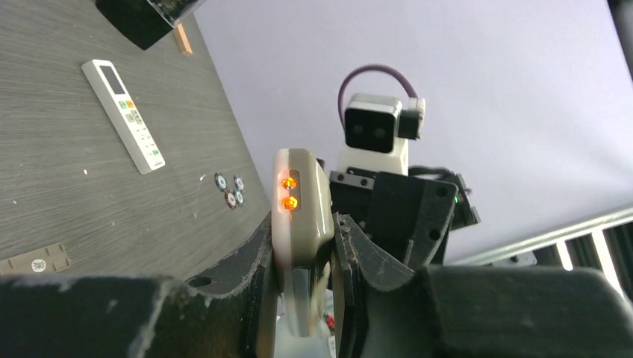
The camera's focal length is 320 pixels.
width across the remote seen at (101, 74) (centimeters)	4
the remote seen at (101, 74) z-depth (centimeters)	39
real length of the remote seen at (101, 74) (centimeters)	15
